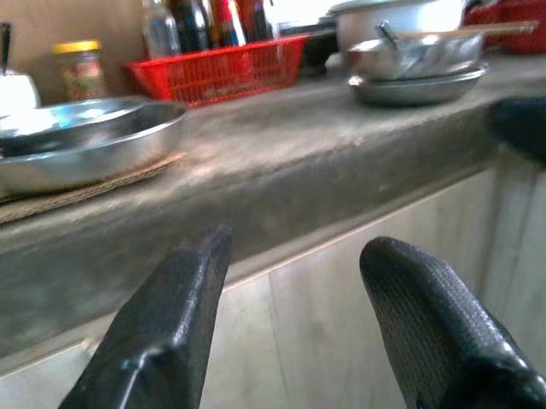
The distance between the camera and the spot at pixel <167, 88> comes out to 0.542 m.
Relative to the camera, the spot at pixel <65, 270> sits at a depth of 0.237 m.
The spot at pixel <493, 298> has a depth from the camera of 0.535 m.
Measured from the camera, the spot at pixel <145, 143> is 0.267 m away.
